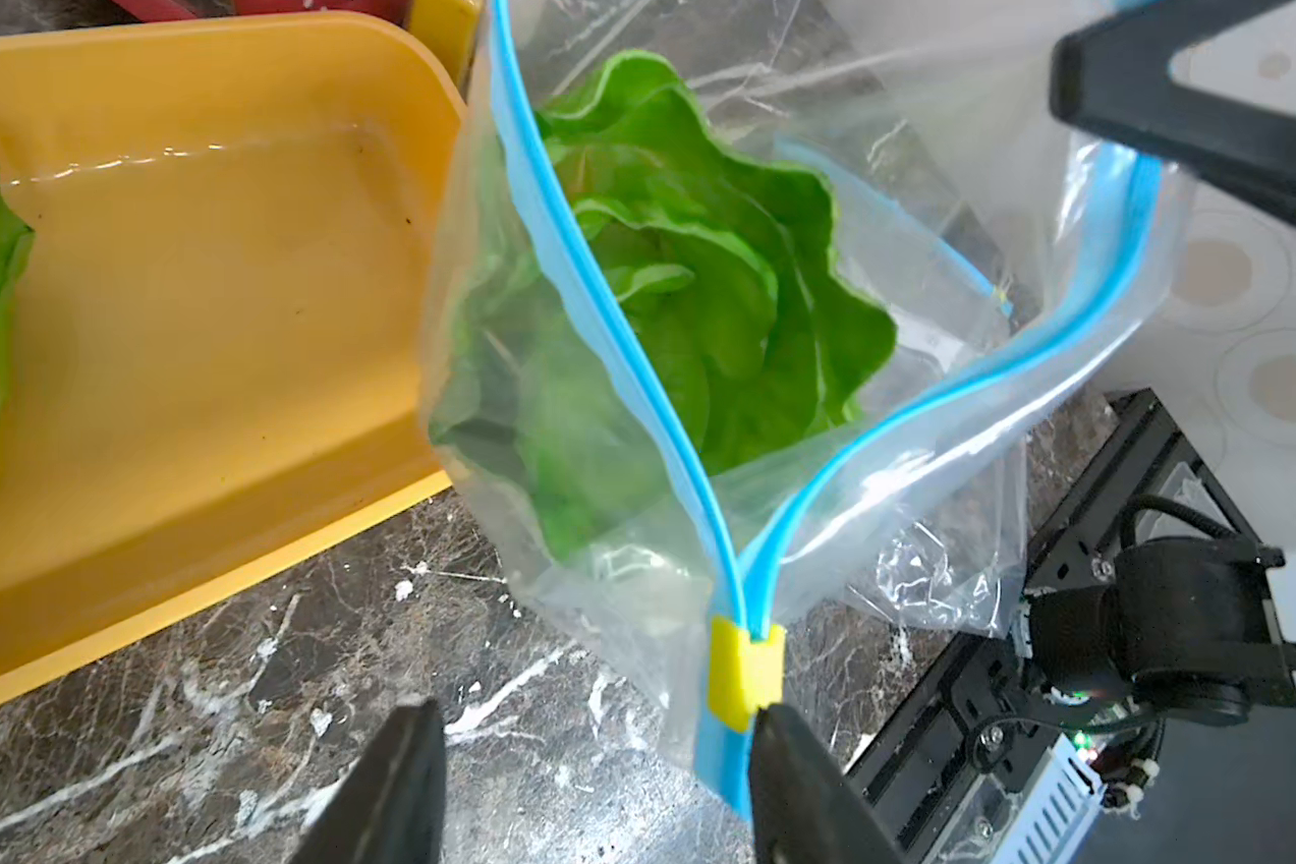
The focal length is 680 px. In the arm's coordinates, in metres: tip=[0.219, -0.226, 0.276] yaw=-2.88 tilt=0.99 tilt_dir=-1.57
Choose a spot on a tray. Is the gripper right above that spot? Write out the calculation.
Tray: pixel (216, 294)
Where the gripper would land: (383, 728)
Offset right in the picture ≈ -0.112 m
Offset up in the picture ≈ 0.189 m
Picture right, in the arm's axes = (cos(yaw), sin(yaw)) = (cos(-2.88), sin(-2.88)) = (-0.966, -0.259)
Picture up, in the arm's axes = (-sin(yaw), cos(yaw)) = (0.259, -0.966)
Move = offset right × picture right + offset up × picture up = -0.112 × (-0.966, -0.259) + 0.189 × (0.259, -0.966) = (0.157, -0.154) m
Target = tip + move = (0.219, -0.226) + (0.157, -0.154) = (0.376, -0.380) m
Length of the move = √(0.157² + (-0.154)²) = 0.220 m
Lined up (within 0.02 m)? 0.220 ≥ 0.02, so no
